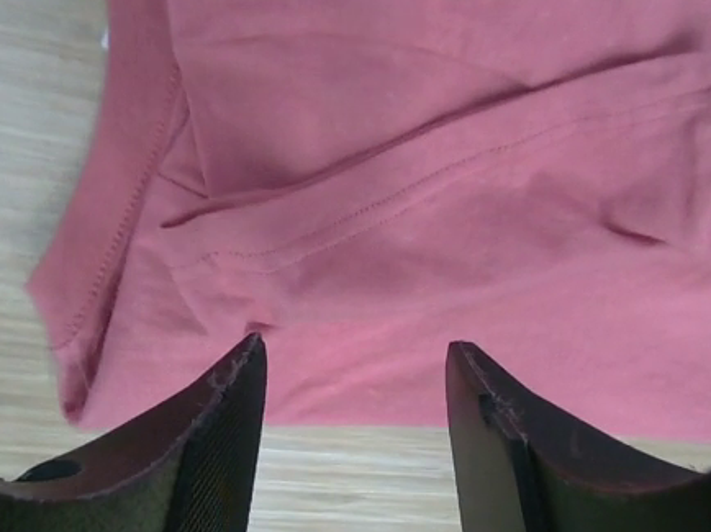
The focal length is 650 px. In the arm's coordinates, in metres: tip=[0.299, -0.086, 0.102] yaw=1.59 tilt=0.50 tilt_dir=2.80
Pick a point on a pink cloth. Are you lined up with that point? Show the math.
Pink cloth: at (561, 123)
Going straight down, the gripper lands at: (317, 234)
Offset right in the image ≈ 0.088 m
Offset up in the image ≈ 0.035 m
Image right, in the arm's axes = (cos(yaw), sin(yaw)) = (cos(1.59), sin(1.59)) = (-0.019, 1.000)
Image up, in the arm's axes = (-sin(yaw), cos(yaw)) = (-1.000, -0.019)
Move = offset right · image right + offset up · image up = 0.088 · (-0.019, 1.000) + 0.035 · (-1.000, -0.019) = (-0.037, 0.087) m
New position = tip + move = (0.299, -0.086) + (-0.037, 0.087) = (0.262, 0.001) m
Length of the move = √((-0.037)² + 0.087²) = 0.095 m
Lined up (within 0.02 m)? 0.095 ≥ 0.02, so no
